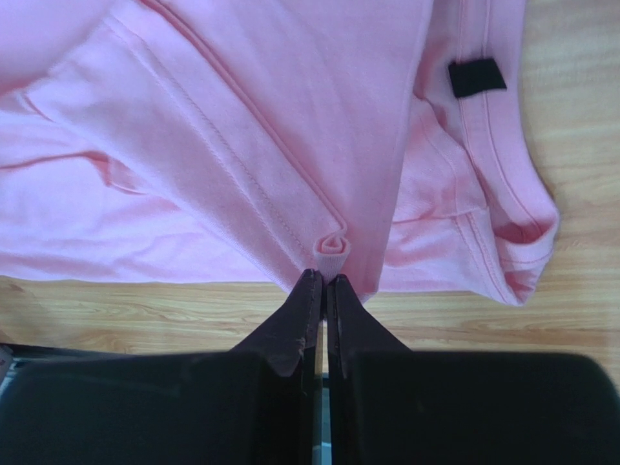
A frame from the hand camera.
From where the camera stands, is pixel (x=78, y=44) or the dark neck label seen at (x=476, y=78) closer?
Answer:
dark neck label seen at (x=476, y=78)
Is pixel (x=584, y=36) at a shallower depth than pixel (x=286, y=44)?
Answer:
Yes
What distance separates pixel (x=147, y=62) from the dark neck label seen at (x=476, y=78)? (Unit: millimeters) Roughly is fine.
Answer:
153
I need the actual distance from pixel (x=66, y=210) to pixel (x=225, y=425), not the on-screen one. (Unit: millimeters) Roughly is fine.
Answer:
327
Distance of pixel (x=66, y=210) from the lens? (Unit: millimeters) Roughly is fine.
Answer:
309
